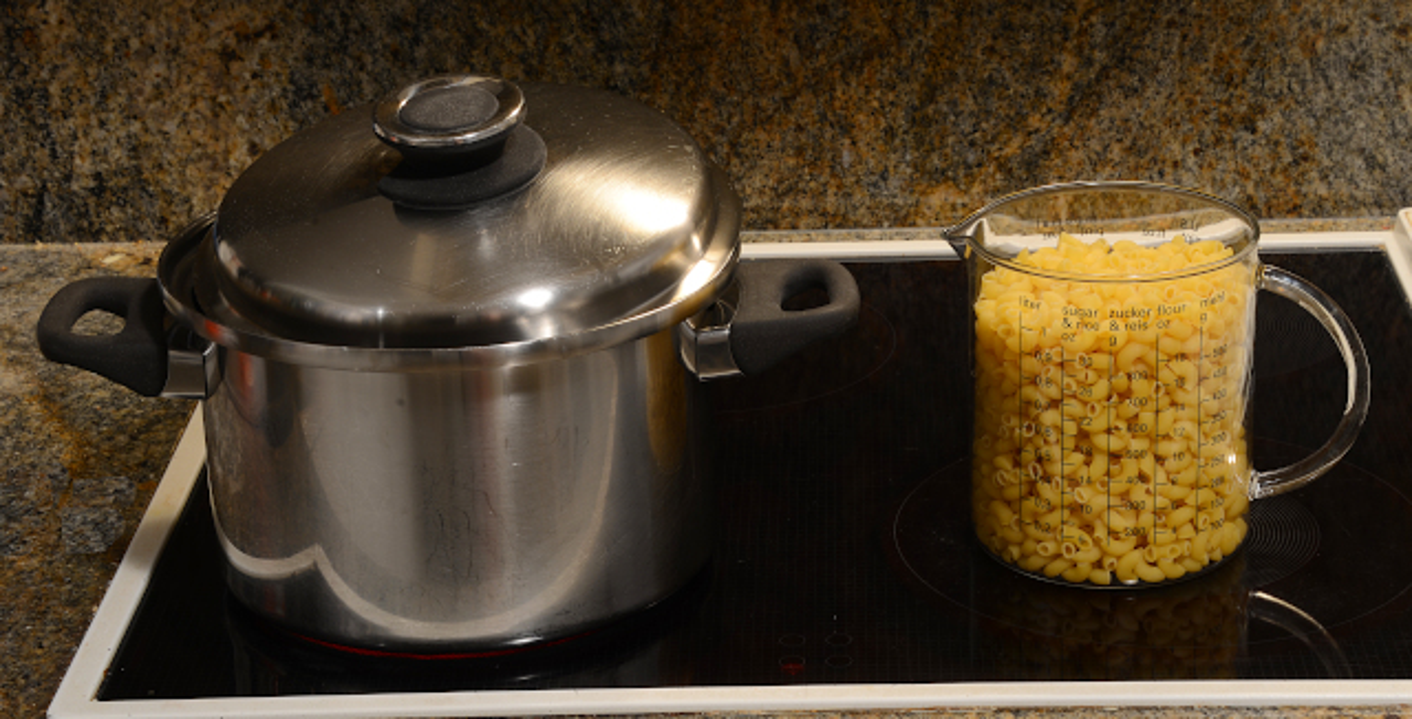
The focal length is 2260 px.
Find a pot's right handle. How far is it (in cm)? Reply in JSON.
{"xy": [766, 318], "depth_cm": 88.7}
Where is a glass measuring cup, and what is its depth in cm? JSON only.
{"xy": [1124, 380], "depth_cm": 88.7}
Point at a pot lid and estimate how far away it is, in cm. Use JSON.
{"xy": [471, 221], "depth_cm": 85.3}
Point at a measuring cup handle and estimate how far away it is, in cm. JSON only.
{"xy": [1355, 384], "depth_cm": 92.9}
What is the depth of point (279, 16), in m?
1.191
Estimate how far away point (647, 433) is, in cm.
88.6
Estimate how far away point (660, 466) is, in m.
0.898
